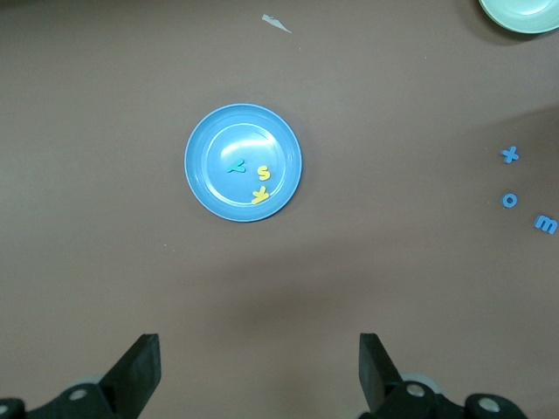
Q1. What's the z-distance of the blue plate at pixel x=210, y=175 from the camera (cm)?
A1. Estimated at 59.1 centimetres.

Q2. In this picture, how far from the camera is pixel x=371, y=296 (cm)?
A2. Maybe 62.4 centimetres.

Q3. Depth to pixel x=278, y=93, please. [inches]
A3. It's 22.9 inches away.

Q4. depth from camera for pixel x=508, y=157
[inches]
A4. About 23.3 inches from the camera.

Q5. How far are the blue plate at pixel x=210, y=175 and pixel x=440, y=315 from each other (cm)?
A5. ~49.5 centimetres

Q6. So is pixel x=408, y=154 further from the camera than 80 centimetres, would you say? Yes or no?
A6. no

